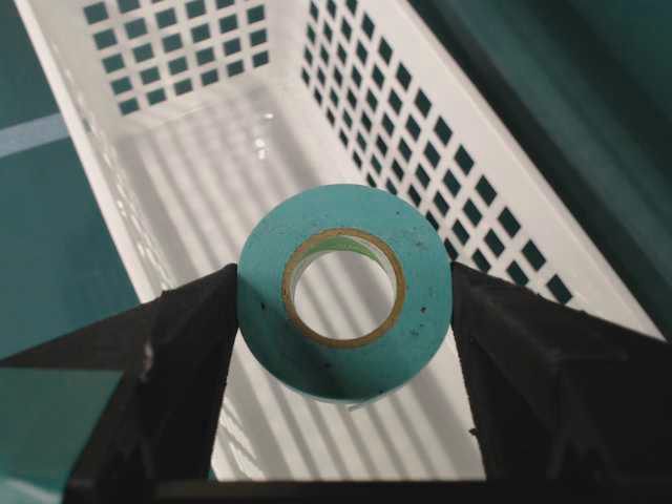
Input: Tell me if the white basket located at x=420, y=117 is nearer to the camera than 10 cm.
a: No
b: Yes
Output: a
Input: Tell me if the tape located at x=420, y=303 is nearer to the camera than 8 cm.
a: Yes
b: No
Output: b
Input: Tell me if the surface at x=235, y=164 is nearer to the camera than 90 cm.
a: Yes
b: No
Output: a
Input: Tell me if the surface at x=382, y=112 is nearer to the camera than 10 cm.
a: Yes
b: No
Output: b
